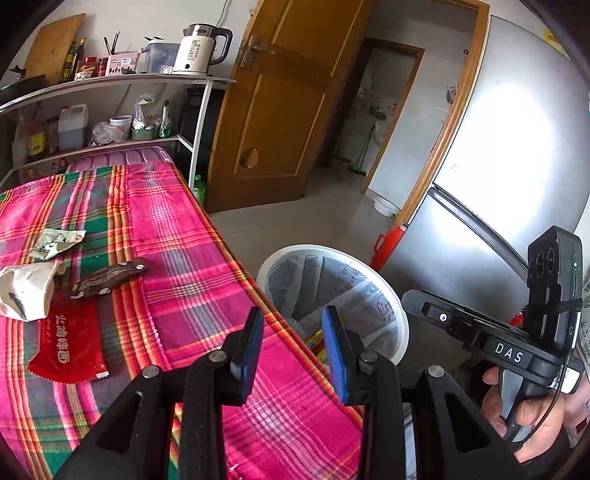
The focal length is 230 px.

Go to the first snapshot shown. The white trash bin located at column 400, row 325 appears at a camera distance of 0.32 metres.
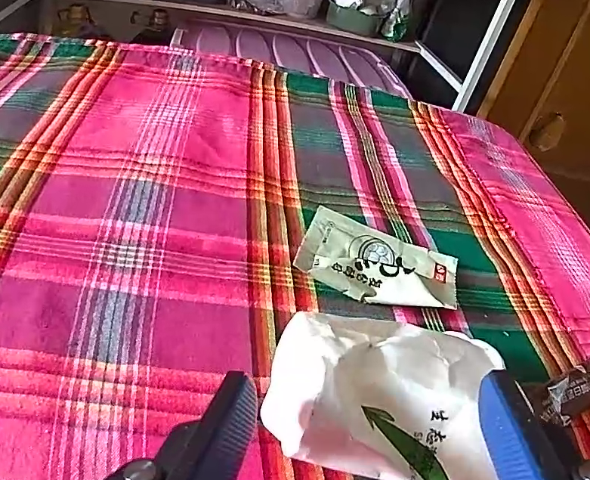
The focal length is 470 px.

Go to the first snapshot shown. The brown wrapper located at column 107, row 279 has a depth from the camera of 0.16 metres.
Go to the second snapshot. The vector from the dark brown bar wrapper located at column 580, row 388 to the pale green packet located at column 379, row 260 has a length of 0.12 metres.
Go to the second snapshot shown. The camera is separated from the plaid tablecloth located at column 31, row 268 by 0.18 metres.
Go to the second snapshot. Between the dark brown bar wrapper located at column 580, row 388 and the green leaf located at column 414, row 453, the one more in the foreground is the green leaf.
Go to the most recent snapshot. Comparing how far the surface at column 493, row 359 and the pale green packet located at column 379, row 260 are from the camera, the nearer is the surface at column 493, row 359.
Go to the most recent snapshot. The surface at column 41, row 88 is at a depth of 0.29 metres.
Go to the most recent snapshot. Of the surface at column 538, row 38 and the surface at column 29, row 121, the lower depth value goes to the surface at column 29, row 121.
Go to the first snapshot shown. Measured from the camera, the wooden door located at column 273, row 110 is 1.04 metres away.
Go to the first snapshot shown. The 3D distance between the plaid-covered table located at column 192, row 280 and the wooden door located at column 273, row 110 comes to 1.15 metres.
